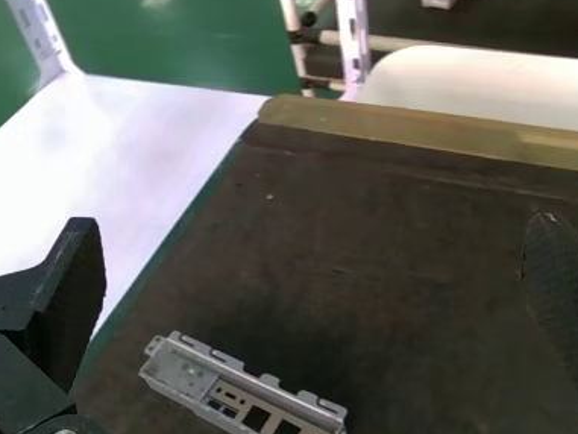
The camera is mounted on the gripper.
The distance between the lens and the surface at column 213, row 263 is 18.7 in.
The distance between the lens and the surface at column 443, row 64 is 25.6 in.
The distance between the lens and the surface at column 534, row 35 is 51.1 in.
The distance between the lens and the surface at column 302, row 81 is 57.9 in.
The distance between the lens and the surface at column 455, row 194 is 18.7 in.
The distance between the lens and the surface at column 273, row 44 is 59.9 in.
From where the picture was taken, the surface at column 281, row 191 is about 20.1 in away.
